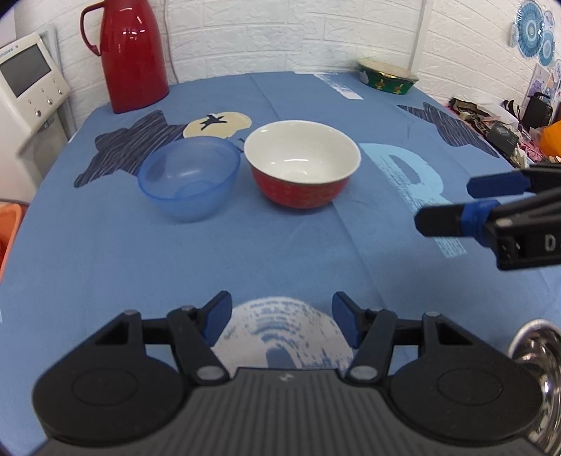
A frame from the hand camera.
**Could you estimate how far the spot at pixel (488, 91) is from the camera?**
Estimated at 0.726 m.

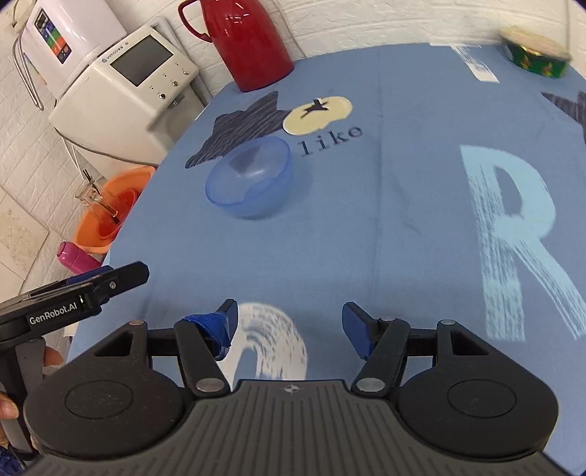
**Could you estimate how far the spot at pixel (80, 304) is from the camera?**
Estimated at 0.121 m.

